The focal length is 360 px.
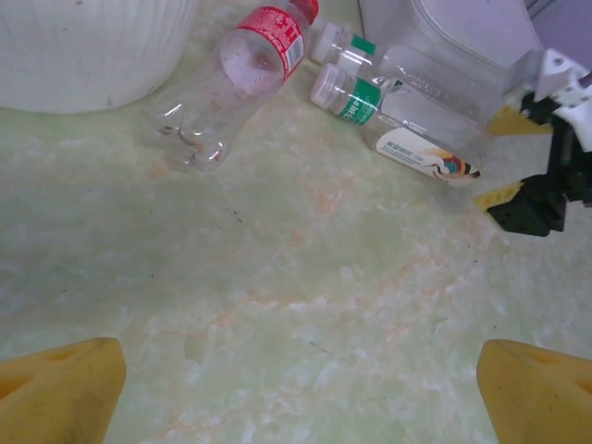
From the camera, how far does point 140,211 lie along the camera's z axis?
0.259m

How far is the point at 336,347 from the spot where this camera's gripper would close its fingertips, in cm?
20.8

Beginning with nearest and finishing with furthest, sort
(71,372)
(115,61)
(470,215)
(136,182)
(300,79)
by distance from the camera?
(71,372) → (115,61) → (136,182) → (300,79) → (470,215)

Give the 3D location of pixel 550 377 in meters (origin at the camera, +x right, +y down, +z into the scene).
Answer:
(0.049, 0.030, 0.069)

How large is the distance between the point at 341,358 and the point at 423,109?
0.892ft

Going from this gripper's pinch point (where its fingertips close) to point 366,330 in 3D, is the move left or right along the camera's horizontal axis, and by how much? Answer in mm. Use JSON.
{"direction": "right", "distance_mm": 59}

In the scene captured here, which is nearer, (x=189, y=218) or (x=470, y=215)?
(x=189, y=218)

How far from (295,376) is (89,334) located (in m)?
0.141

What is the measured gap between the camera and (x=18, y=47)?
0.199m

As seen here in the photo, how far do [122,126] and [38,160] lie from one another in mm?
62

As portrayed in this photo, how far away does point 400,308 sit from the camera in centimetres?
33.2

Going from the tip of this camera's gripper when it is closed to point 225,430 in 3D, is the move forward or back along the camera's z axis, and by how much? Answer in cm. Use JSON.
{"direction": "forward", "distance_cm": 13.6}

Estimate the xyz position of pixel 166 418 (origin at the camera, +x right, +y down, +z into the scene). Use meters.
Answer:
(-0.079, 0.120, 0.219)

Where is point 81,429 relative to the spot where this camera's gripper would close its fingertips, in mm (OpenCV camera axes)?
(-47, 15, -17)

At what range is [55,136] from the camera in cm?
25.1

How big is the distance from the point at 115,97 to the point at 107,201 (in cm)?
7.6

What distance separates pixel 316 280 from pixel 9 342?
0.673 ft

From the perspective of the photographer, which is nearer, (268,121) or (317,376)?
(317,376)

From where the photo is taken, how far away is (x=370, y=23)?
1.494 ft

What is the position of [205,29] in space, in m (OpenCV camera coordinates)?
(-0.088, -0.187, 0.350)

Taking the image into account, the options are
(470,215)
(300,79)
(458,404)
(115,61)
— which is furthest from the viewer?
(470,215)

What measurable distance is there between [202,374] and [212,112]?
0.603 feet

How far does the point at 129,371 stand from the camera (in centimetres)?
22.0

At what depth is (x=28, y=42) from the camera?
19.7 centimetres

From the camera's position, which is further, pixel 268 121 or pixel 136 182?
pixel 268 121

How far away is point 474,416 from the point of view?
1.064ft

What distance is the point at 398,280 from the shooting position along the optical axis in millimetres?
343
